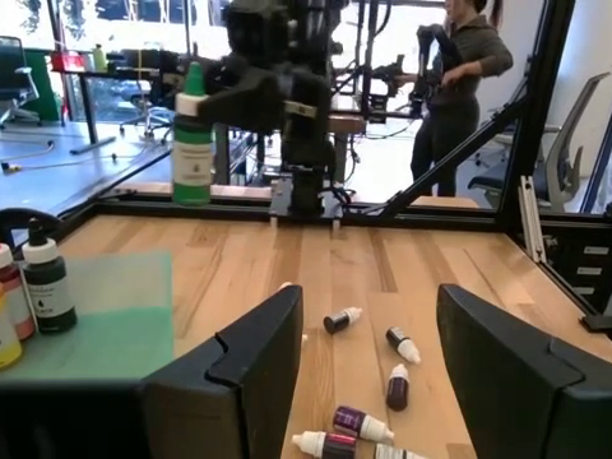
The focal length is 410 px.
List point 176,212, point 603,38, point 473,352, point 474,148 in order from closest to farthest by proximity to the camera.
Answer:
point 473,352
point 474,148
point 176,212
point 603,38

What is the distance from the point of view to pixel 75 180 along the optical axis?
3.34 m

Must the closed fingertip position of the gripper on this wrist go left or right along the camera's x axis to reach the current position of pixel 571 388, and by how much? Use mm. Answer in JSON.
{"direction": "right", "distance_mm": 19}

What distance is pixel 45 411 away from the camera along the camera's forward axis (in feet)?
0.12

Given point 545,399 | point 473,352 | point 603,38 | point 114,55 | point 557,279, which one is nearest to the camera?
point 545,399

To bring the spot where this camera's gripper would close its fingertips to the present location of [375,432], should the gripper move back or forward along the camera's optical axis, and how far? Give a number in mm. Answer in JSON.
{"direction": "forward", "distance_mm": 208}

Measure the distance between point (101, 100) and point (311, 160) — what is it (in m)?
4.17

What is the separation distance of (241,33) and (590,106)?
2909 millimetres

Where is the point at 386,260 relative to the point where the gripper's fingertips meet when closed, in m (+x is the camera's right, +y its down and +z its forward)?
(0.104, 0.027, 0.503)

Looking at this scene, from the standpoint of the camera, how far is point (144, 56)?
3578 mm

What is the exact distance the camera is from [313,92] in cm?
38.7

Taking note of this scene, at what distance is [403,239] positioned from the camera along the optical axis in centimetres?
68.8

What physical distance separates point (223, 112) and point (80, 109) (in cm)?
467.0

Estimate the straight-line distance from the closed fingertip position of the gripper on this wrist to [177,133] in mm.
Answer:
292

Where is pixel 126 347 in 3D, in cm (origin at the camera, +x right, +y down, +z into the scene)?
(-17.6, 11.7, 41.8)

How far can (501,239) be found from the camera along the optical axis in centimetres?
70.4

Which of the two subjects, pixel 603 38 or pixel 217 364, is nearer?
pixel 217 364

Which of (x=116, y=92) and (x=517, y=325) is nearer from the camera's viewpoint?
(x=517, y=325)

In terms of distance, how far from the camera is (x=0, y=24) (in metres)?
3.99

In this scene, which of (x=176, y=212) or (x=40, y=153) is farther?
(x=40, y=153)

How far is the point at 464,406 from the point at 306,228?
62.7 cm

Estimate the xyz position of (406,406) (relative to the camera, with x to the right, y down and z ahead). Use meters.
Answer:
(0.087, 0.154, 0.351)

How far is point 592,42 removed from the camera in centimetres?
269.1

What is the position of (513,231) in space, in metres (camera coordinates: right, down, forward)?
(0.372, 0.003, 0.714)

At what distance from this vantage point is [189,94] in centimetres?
35.3

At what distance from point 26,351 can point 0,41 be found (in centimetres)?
482.3

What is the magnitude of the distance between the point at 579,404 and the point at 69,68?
439.7 centimetres
